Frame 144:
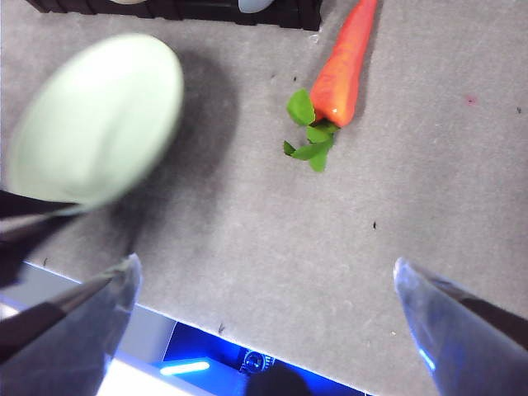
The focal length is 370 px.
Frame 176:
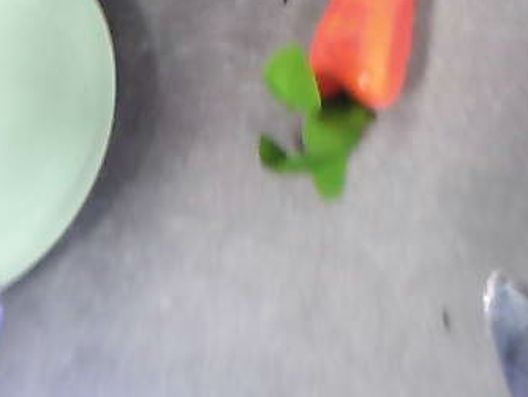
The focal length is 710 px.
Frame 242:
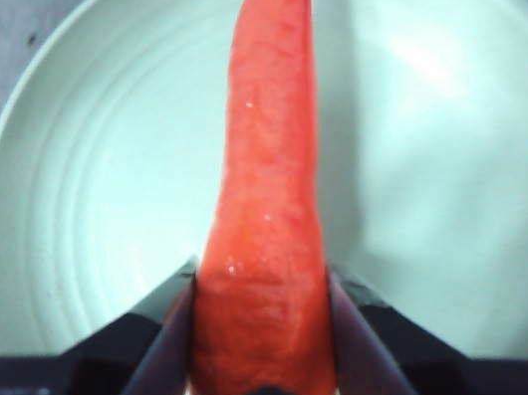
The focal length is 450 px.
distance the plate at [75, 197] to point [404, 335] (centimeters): 14
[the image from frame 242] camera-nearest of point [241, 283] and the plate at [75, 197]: point [241, 283]
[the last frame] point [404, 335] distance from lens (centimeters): 8
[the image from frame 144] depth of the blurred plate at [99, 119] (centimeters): 40
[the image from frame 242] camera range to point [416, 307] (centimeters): 15
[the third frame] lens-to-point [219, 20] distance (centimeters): 18
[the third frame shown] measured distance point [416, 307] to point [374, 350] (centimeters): 8
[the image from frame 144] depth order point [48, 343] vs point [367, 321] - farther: point [367, 321]
